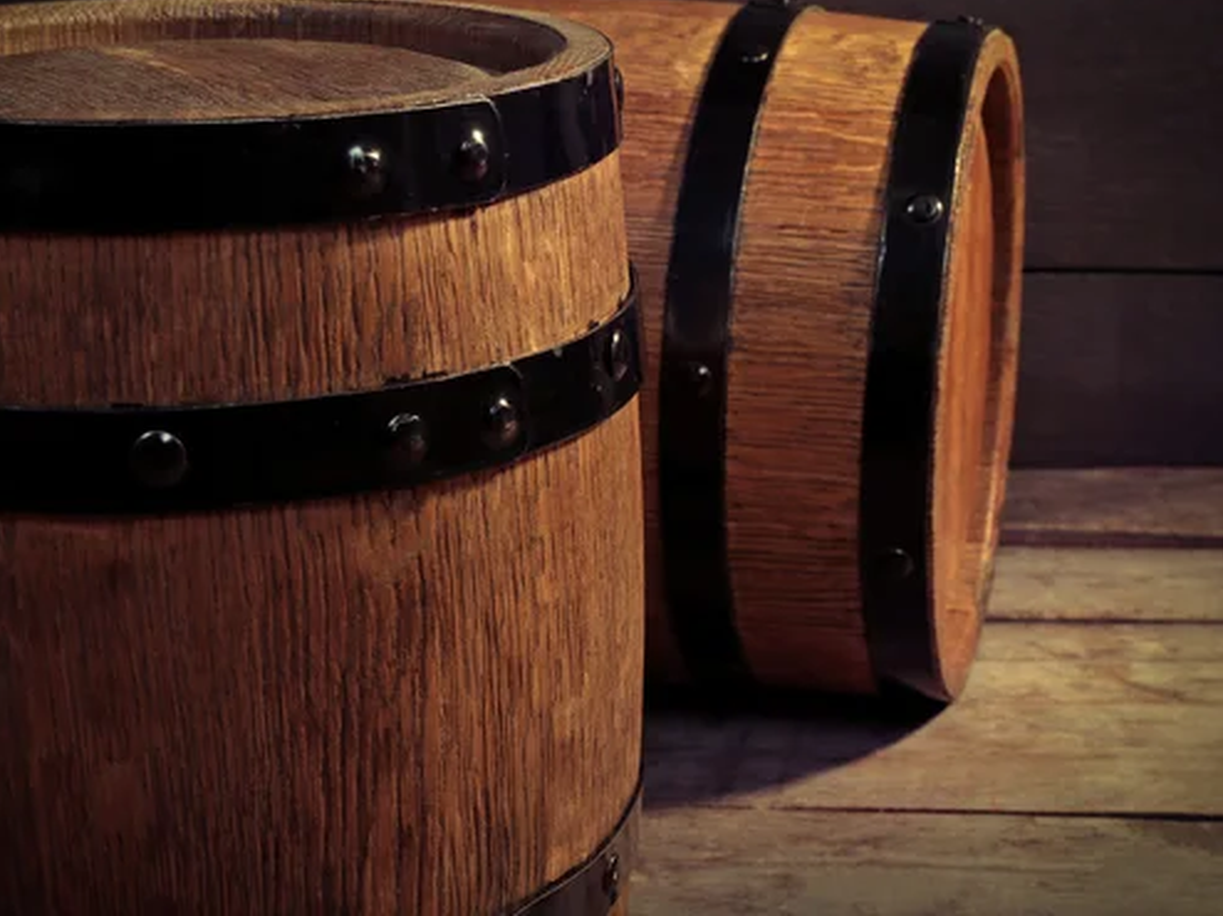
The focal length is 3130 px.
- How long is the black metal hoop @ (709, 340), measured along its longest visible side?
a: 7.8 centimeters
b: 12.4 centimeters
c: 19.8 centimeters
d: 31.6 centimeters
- c
